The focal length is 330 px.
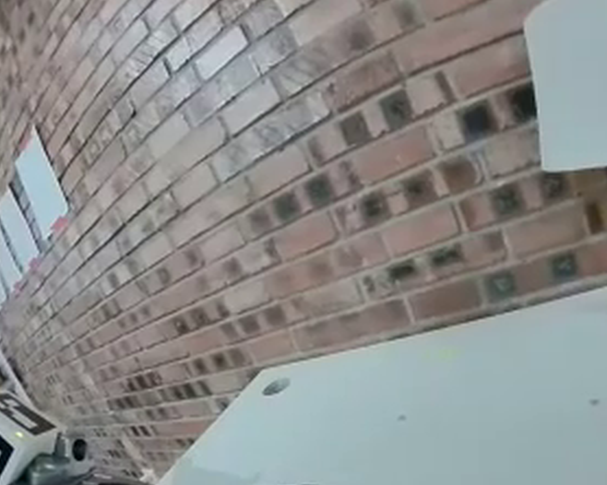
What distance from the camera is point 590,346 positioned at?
0.30m

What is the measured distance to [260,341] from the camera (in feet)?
2.24

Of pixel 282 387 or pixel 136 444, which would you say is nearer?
pixel 282 387

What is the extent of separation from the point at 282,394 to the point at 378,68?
0.55 meters

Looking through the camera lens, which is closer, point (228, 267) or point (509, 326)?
point (509, 326)

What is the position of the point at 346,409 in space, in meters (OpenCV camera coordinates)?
(0.059, 0.222, 0.403)

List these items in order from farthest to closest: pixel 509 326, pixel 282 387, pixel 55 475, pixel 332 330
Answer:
pixel 332 330, pixel 282 387, pixel 509 326, pixel 55 475

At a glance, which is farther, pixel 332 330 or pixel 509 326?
pixel 332 330

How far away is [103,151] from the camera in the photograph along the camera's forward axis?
29.65 inches

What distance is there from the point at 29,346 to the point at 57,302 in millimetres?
554

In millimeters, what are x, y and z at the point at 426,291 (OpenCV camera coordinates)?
(205, 76, 526)

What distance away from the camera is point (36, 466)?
0.492 feet

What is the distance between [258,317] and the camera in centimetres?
67.2

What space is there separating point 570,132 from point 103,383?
1.38m

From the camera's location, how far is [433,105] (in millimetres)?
474

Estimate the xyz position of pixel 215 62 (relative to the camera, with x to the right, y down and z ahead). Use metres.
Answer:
(-0.158, -0.337, 0.594)

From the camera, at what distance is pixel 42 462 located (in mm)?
157

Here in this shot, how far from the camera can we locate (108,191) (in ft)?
2.54

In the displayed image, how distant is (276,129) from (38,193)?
2.815 ft

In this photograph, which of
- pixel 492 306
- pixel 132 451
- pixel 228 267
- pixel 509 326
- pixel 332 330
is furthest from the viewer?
pixel 132 451

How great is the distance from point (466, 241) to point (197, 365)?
0.68 m

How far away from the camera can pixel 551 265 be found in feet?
1.45

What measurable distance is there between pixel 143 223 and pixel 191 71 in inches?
13.87
